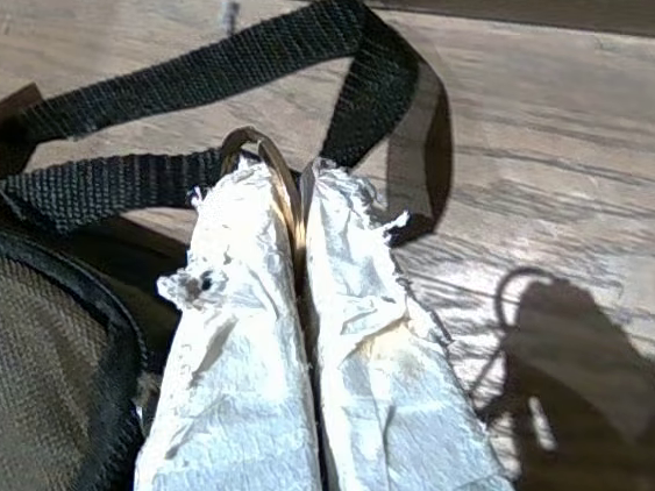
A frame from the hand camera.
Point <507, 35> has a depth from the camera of 294mm.
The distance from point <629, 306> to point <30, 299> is 203mm.
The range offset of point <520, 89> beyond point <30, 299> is 146mm.
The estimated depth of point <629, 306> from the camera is 269mm.
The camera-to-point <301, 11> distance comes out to 303mm.
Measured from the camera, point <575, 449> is 270mm away.
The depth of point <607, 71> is 281mm.
